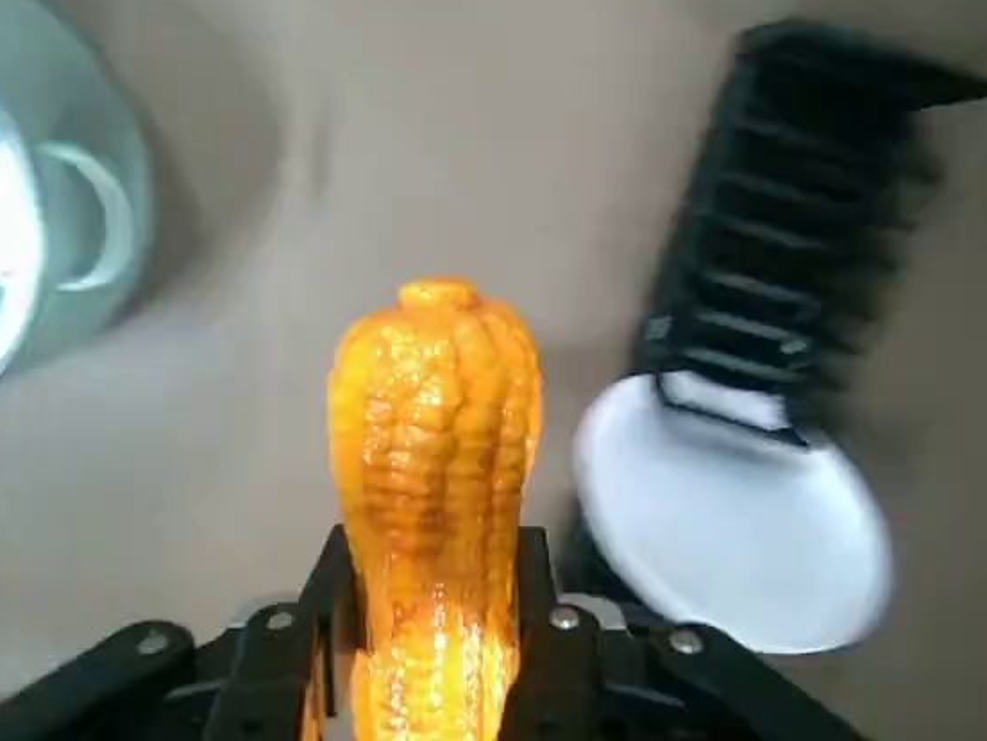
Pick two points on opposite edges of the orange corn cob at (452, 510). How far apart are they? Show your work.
Physical size ≈ 3.5 cm
Edges: (344, 510), (519, 510)
Size in the image = 519 - 344 = 175 px
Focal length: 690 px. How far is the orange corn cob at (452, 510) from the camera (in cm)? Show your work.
Depth = focal length · physical size / size in the image = 690 · 3.5 / 175 = 13.8 cm
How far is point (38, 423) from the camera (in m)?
0.49
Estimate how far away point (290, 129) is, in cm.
43.8
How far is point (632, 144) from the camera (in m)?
0.44
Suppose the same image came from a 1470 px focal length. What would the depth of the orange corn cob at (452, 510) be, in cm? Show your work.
Depth = focal length · physical size / size in the image = 1470 · 3.5 / 175 = 29.4 cm
